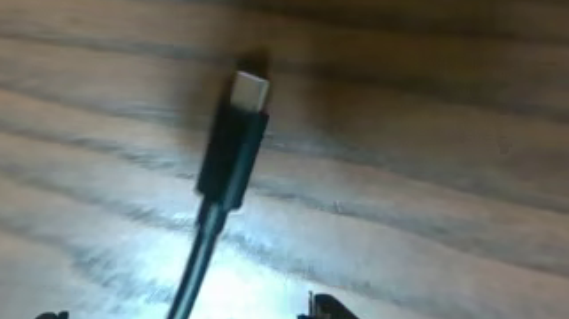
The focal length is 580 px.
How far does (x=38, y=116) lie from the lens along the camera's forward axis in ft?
0.428

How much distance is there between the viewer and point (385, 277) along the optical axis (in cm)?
13.8

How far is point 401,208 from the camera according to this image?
0.133 m

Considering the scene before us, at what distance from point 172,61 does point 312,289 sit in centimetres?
6.2

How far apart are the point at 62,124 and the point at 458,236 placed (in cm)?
9.3

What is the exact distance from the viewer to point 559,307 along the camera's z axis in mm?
138

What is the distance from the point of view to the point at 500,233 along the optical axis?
0.438 ft

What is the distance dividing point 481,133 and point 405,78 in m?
0.019

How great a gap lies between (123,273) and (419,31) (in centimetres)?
8.8

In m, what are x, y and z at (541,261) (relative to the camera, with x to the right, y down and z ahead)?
(0.053, 0.022, 0.135)

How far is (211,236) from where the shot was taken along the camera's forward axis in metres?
0.136

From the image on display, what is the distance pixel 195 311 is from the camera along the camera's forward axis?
0.467ft

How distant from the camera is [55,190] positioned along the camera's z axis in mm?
135

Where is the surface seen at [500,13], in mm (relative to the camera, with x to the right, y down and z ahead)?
(41, -29, 122)

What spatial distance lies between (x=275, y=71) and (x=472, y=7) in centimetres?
4.0

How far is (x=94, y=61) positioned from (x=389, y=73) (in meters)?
0.064

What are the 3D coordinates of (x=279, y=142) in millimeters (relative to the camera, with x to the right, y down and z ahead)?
(-2, -4, 130)

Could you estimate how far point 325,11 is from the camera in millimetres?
123
